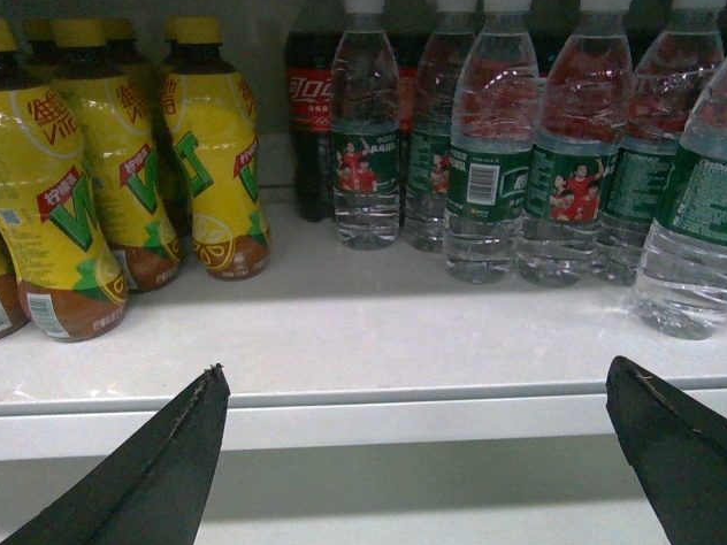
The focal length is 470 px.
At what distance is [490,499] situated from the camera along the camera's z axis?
49.1 centimetres

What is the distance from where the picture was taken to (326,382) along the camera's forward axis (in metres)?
0.298

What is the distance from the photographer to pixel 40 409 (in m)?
0.286

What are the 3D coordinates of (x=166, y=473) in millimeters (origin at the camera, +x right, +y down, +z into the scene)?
(-32, 32, 74)

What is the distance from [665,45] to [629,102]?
0.041m

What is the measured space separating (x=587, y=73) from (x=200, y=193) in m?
0.297

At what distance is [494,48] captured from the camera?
0.327 meters

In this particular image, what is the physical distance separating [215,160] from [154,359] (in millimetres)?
152

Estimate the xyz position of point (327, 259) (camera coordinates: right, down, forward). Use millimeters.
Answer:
(-35, -12, 447)

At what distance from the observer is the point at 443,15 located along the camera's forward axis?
37.2 cm

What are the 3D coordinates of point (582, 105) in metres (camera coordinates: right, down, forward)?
(0.154, -0.118, 0.324)

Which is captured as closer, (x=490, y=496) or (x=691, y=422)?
(x=691, y=422)

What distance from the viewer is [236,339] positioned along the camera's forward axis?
1.110 ft

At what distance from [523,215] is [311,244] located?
209 millimetres

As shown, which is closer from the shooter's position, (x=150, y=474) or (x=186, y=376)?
(x=150, y=474)

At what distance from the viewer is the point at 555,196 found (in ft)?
1.161

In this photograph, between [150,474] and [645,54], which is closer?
[150,474]

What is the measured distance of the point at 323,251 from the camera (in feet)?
1.515

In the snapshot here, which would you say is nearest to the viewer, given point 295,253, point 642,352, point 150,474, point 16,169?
point 150,474

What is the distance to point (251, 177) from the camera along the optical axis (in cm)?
37.8

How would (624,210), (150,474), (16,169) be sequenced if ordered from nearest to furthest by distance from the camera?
(150,474) → (16,169) → (624,210)

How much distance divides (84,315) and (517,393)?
0.298 metres

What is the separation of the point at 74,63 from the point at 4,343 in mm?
204
